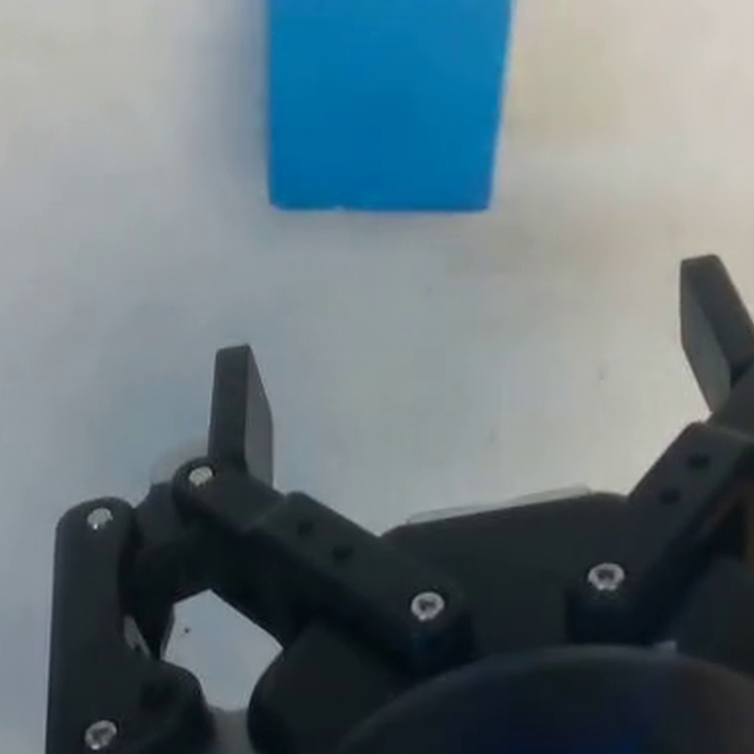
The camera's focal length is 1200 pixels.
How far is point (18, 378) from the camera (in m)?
0.358
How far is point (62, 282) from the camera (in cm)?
33.8
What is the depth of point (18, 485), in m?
0.383
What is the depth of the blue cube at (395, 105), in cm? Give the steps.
Physical size ≈ 4.7 cm
Opposite edges: (270, 105), (499, 105)
Size in pixels = 499 − 270 = 229 px
Distance = focal length × physical size / size in pixels = 1200 × 4.7 / 229 = 24.6 cm
